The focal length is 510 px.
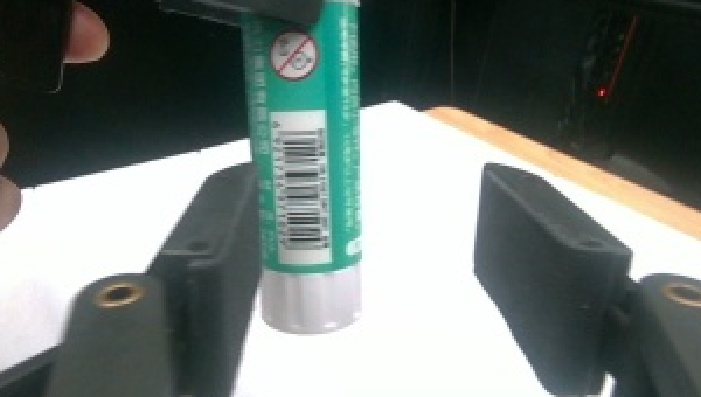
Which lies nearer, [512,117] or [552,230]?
[552,230]

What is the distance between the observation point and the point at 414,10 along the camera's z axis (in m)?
1.364

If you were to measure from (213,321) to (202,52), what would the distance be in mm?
1172

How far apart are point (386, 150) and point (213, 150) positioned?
0.514 ft

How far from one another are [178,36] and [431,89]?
73.6 centimetres

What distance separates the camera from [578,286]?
0.087 m

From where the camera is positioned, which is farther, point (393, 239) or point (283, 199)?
point (393, 239)

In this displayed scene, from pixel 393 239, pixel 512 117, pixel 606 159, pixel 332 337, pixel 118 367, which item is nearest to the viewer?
pixel 118 367

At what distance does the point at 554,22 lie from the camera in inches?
53.27

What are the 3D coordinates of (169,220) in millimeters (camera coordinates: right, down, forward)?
(-122, 15, 334)

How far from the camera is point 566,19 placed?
135.0 centimetres

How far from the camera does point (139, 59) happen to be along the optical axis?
3.404 feet

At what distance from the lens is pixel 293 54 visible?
8.2 cm

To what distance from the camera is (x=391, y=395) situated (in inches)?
9.59

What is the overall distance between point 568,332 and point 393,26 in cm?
140.1

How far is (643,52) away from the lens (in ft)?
5.953

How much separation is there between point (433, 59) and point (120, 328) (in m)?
1.463

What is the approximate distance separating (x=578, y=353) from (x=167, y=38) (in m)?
1.136

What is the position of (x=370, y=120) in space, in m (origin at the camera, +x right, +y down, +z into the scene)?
(0.020, -0.082, 0.528)

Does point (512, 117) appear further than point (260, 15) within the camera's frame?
Yes

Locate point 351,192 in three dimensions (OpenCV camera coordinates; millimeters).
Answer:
(0, -1, 90)

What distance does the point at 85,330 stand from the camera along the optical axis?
0.225 feet

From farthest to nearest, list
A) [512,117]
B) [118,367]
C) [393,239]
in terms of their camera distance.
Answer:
[512,117] > [393,239] > [118,367]
